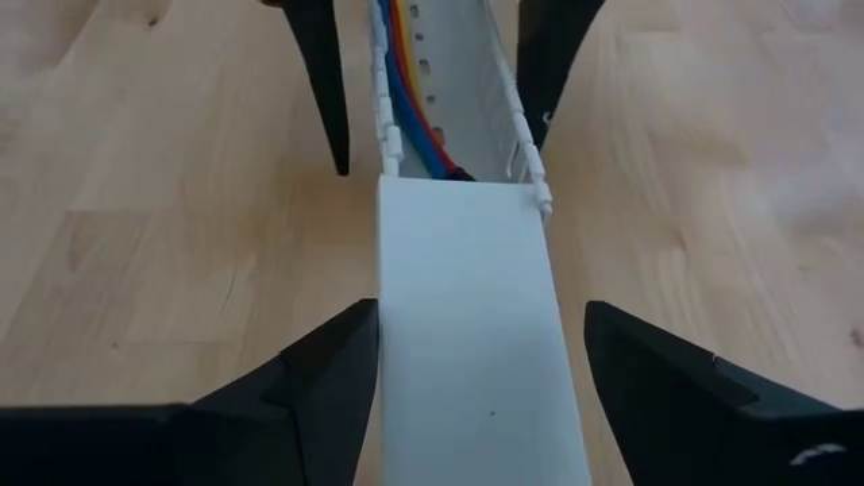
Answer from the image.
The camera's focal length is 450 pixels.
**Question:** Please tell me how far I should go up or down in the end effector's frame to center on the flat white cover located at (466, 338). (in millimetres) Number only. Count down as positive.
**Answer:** 1

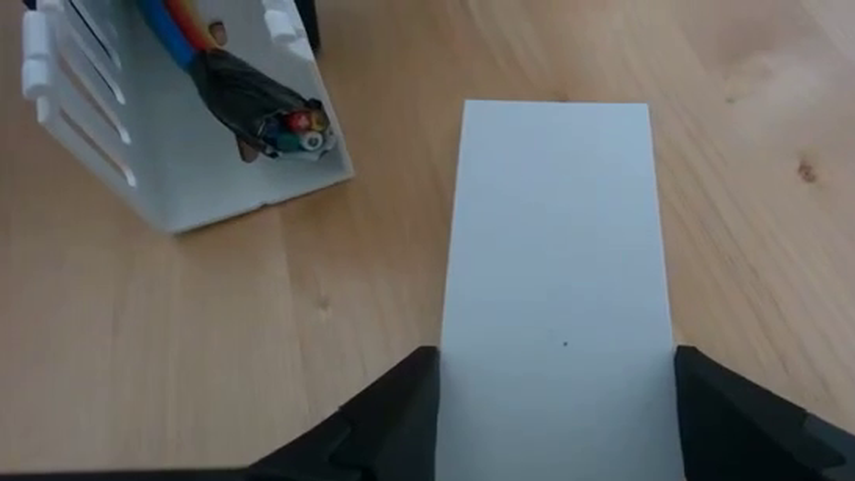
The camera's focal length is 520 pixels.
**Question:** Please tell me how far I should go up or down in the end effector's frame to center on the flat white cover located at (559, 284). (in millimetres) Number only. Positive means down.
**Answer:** -14

